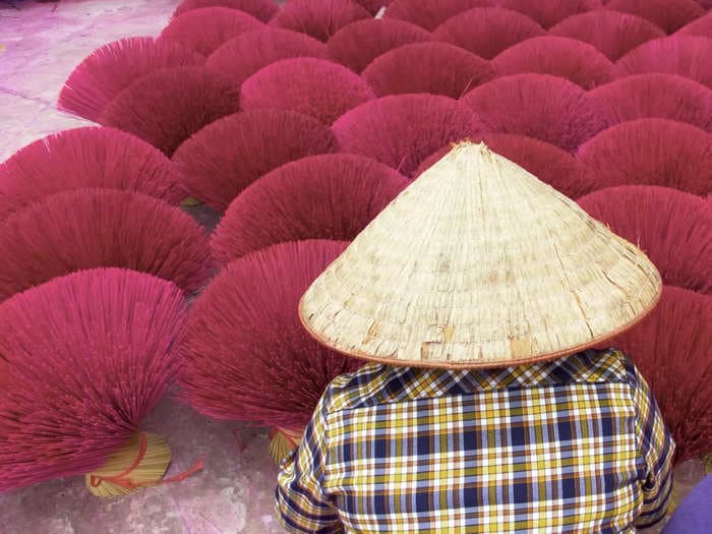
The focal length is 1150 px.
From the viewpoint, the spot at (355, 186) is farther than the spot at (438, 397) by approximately 2.1 feet.
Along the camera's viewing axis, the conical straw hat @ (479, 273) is 4.3 feet out.
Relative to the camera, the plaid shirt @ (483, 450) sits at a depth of 4.6 feet.
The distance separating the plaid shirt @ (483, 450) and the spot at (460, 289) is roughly 0.7 feet.
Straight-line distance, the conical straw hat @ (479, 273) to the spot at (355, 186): 2.5 feet.
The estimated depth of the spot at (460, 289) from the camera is 4.3 feet.
